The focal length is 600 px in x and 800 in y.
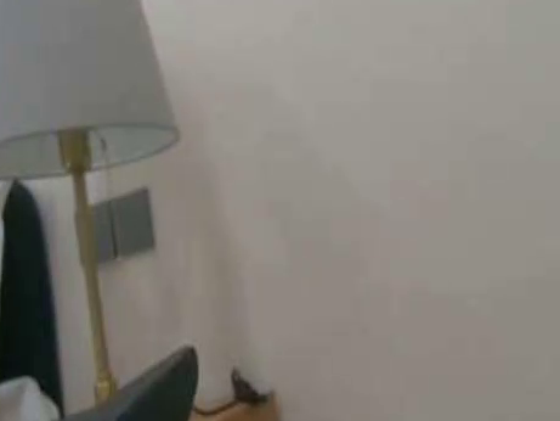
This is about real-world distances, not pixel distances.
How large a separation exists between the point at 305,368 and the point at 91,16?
0.548 meters

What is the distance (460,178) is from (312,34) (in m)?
0.331

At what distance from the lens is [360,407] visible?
1.045m

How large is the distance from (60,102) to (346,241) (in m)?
0.471

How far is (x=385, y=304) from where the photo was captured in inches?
40.54

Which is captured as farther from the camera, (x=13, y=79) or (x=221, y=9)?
(x=221, y=9)

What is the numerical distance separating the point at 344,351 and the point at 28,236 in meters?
0.684

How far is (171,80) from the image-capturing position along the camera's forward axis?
1.226m

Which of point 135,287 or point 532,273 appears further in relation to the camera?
point 135,287

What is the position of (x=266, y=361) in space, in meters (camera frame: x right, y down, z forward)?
(-0.022, 0.213, 1.127)

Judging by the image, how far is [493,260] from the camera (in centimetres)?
95.0

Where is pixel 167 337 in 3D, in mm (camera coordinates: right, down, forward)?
(-214, 189, 1216)

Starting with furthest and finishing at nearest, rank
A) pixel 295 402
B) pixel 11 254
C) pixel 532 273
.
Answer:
1. pixel 11 254
2. pixel 295 402
3. pixel 532 273

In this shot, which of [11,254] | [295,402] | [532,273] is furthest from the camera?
[11,254]

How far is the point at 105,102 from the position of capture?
0.934 m

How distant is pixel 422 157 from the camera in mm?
1008

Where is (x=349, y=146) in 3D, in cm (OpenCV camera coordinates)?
(12.6, -8.4, 106.7)

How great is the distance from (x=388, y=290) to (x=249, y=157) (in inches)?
12.68

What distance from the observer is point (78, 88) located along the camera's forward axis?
92.3 cm

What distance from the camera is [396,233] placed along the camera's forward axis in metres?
1.025

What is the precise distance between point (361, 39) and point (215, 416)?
540 millimetres

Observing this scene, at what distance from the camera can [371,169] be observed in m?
1.047

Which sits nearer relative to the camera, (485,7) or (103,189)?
(485,7)
